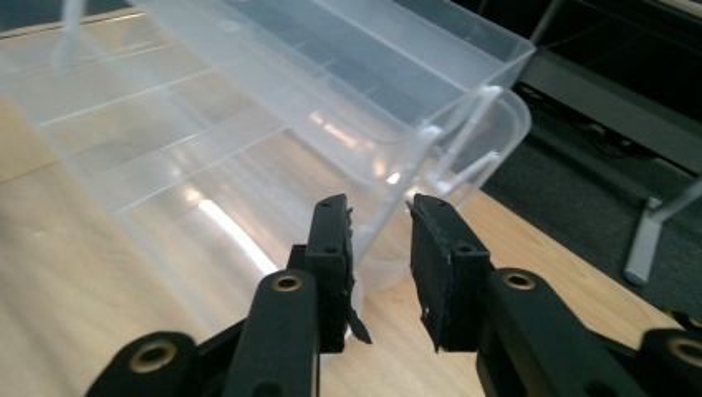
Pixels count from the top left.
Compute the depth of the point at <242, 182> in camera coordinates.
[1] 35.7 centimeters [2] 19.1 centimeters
1
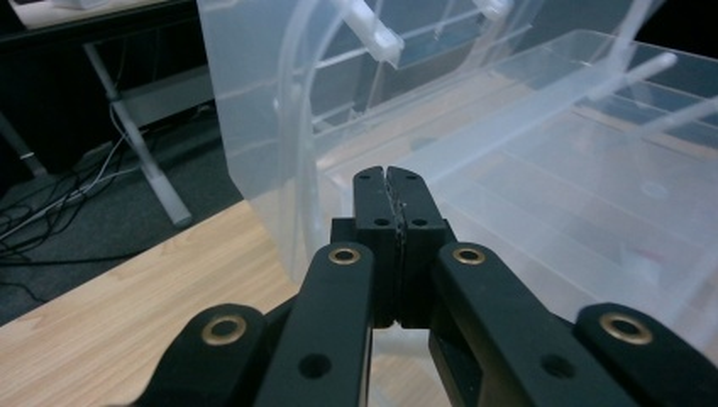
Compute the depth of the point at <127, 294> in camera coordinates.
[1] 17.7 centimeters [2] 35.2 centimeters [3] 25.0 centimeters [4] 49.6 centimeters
2
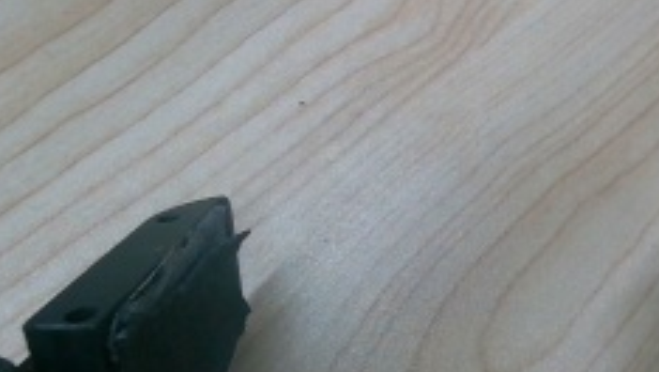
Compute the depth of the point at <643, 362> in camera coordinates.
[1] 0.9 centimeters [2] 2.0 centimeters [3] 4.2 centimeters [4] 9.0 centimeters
4
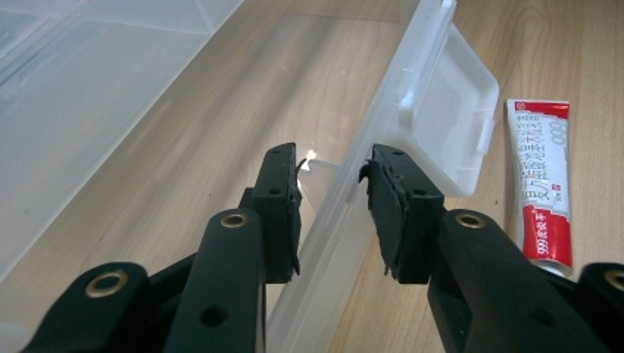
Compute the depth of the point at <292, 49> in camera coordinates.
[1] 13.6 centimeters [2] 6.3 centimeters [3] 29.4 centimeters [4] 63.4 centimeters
3
